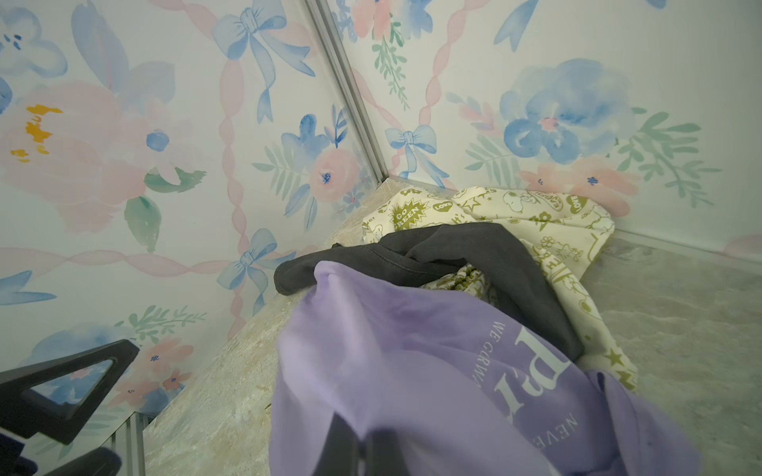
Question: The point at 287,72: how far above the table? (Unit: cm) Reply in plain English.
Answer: It's 29.9 centimeters up.

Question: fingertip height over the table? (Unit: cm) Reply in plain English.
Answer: The drop is 28.4 centimeters.

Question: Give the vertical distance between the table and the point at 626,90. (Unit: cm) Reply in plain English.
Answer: Its height is 17.5 centimeters.

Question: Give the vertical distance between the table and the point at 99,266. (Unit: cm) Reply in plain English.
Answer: Its height is 23.9 centimeters.

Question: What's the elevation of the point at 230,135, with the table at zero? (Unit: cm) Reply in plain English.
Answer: It's 27.3 centimeters up.

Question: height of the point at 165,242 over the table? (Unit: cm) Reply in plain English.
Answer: It's 20.5 centimeters up.

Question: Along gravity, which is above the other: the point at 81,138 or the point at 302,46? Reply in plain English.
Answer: It's the point at 81,138.

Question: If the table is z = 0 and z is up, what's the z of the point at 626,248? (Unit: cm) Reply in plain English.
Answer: Its height is 0.0 centimeters.

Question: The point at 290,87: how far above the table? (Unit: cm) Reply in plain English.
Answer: It's 27.7 centimeters up.

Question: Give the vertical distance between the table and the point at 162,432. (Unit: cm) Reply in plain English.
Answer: Its height is 0.0 centimeters.

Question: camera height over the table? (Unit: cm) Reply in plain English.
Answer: The camera is at 37.7 centimeters.

